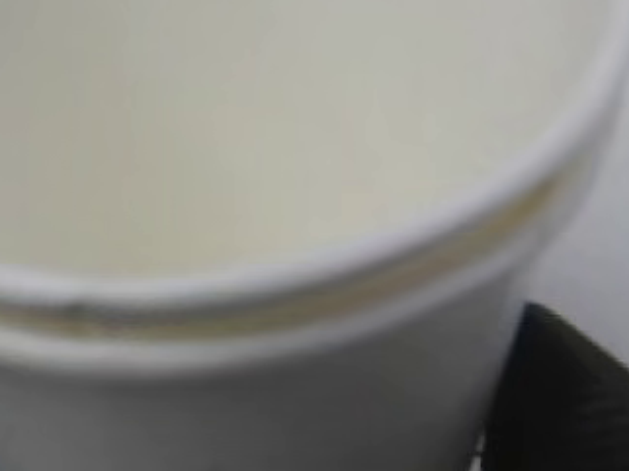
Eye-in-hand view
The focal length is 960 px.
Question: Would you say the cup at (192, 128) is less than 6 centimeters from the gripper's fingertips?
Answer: Yep

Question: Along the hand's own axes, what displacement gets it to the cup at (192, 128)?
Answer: Left by 0.2 centimeters, up by 2.5 centimeters, forward by 1.9 centimeters

